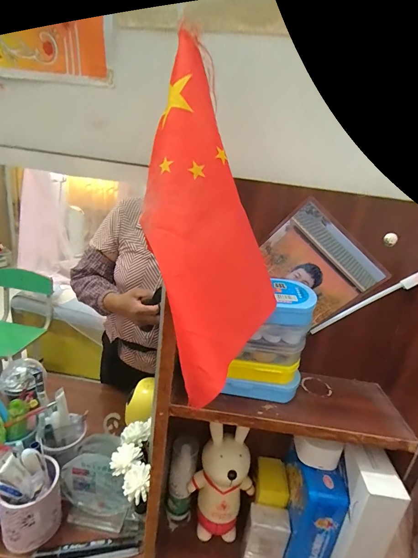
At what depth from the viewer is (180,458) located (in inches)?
18.25

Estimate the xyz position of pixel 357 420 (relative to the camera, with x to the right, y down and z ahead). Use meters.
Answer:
(0.171, 0.163, 0.350)

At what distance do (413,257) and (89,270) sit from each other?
738 millimetres

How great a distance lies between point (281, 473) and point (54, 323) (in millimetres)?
1588

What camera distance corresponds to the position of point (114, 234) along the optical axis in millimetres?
837

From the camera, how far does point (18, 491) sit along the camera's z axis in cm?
45.2

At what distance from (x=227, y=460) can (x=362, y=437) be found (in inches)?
7.04

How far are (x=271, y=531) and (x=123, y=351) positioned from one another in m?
0.609

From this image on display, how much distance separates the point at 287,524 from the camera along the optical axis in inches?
16.09

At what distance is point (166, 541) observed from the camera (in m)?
0.461

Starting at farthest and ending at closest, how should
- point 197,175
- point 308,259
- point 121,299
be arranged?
point 121,299 → point 308,259 → point 197,175

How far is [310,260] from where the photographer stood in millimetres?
361

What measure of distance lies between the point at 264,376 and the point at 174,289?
0.174 meters

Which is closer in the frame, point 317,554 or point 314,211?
point 314,211

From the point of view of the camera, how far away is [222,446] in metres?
0.422

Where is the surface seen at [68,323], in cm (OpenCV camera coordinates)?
(-78.2, 25.0, 169.1)

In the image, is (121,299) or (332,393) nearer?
(332,393)

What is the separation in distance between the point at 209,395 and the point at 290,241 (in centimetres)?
19.9

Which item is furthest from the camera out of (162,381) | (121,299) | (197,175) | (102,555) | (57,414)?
(121,299)

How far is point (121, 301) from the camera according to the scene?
0.705 m

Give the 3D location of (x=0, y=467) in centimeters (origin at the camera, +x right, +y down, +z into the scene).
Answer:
(-29.0, 26.3, 42.2)

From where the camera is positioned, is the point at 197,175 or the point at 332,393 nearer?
the point at 197,175

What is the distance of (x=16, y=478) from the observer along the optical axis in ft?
1.439
